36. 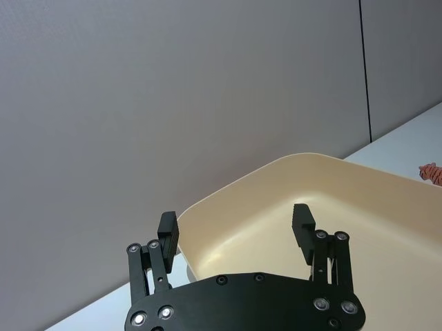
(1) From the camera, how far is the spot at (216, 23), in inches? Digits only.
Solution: 14.1
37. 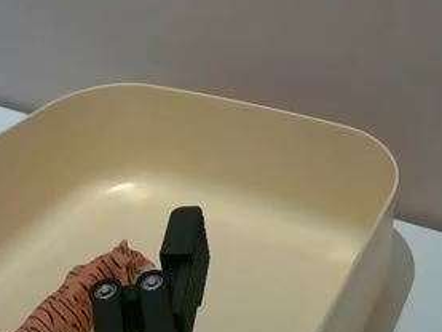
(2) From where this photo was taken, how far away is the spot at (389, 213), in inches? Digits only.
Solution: 12.3
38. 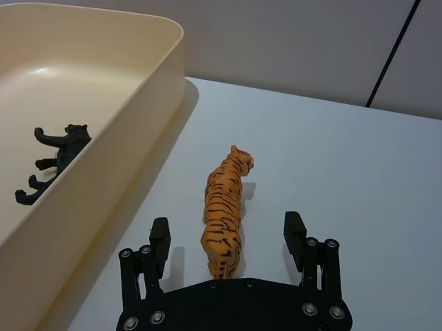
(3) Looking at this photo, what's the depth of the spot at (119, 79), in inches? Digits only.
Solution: 13.6
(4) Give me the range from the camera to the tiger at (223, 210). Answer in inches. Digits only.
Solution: 6.5
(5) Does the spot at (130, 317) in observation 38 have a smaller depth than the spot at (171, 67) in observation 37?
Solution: yes
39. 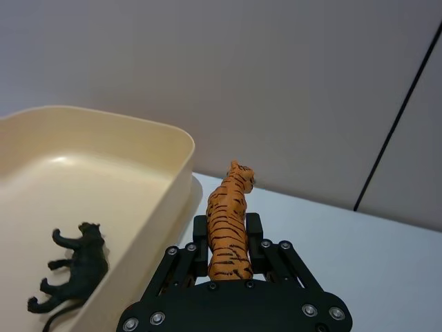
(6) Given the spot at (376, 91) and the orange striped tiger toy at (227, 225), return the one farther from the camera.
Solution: spot at (376, 91)
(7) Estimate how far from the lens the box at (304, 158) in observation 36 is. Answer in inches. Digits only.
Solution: 16.6
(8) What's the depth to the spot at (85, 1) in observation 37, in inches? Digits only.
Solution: 18.4
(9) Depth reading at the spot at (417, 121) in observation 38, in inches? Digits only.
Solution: 11.9
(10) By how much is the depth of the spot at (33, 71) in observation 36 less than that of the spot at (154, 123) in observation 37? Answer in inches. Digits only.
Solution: 6.7
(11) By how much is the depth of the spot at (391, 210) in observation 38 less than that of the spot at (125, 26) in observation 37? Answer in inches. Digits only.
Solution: 9.1
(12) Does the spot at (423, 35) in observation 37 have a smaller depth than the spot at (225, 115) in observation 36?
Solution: yes
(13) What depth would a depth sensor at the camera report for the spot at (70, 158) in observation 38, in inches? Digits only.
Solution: 8.9
